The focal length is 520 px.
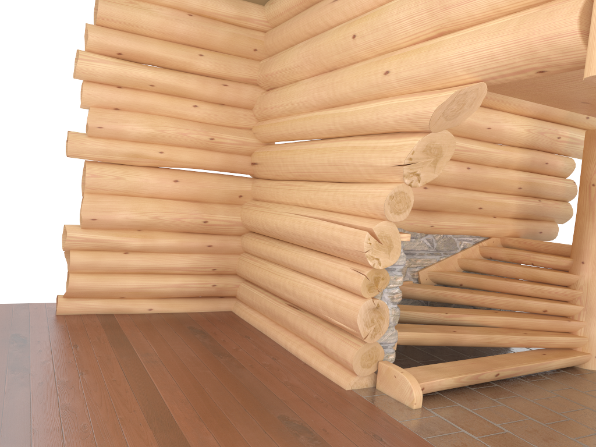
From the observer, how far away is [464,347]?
6.72 m

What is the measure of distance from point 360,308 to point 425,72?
214 cm

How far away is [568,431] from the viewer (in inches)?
173

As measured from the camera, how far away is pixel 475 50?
3.70m

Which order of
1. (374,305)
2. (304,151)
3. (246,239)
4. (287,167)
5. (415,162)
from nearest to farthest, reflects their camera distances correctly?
(415,162) → (374,305) → (304,151) → (287,167) → (246,239)

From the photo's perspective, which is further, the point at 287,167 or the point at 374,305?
the point at 287,167

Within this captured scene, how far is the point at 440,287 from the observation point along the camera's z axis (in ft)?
21.8

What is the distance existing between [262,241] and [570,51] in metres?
4.55

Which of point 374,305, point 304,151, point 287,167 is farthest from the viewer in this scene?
point 287,167

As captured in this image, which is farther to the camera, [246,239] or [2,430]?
[246,239]

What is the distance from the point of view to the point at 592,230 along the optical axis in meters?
6.26

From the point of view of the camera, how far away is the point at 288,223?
236 inches

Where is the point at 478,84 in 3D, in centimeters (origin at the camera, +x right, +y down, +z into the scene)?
(134, -104, 384)

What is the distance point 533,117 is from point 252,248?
4.47 m

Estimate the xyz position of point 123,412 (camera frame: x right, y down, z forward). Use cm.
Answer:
(-134, 146, 398)

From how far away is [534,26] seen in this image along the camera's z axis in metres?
3.28

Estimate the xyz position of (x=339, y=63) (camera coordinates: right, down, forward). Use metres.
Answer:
(0.44, -1.73, 5.58)

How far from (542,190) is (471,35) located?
4549 millimetres

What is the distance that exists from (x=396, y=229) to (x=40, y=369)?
350 centimetres

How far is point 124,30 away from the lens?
653 cm

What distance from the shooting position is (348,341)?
5042 millimetres

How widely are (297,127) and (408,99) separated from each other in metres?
2.07

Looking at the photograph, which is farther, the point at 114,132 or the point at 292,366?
the point at 114,132
